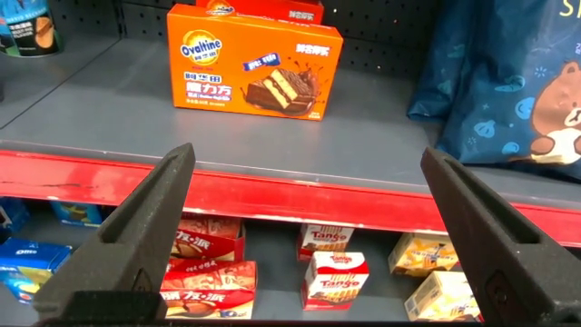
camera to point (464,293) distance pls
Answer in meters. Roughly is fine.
0.54m
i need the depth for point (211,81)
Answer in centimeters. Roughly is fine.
32cm
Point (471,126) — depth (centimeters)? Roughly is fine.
31cm
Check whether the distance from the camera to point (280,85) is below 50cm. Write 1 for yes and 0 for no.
1
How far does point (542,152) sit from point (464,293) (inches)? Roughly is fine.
14in
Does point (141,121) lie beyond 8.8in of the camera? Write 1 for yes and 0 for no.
1
